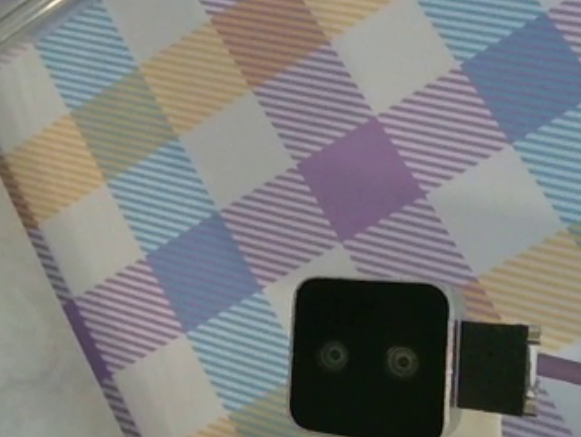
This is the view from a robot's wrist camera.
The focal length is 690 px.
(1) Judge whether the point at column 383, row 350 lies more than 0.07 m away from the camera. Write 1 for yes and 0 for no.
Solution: 1
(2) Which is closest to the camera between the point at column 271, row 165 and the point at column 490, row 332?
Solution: point at column 490, row 332
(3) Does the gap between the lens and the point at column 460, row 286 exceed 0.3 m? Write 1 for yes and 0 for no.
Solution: 1
